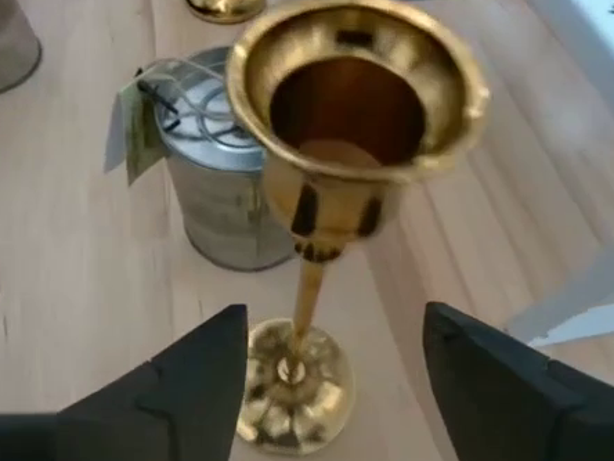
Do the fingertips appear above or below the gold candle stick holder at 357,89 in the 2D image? The fingertips appear below the gold candle stick holder at 357,89 in the 2D image.
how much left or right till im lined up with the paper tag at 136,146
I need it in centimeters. About 8.2 cm left.
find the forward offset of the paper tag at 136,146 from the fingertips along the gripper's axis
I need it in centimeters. Looks like 10.6 cm.
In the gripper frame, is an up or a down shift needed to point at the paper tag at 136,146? Move the gripper up.
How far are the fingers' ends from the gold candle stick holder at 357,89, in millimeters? 58 mm, roughly.
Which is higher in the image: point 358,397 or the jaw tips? The jaw tips are higher in the image.
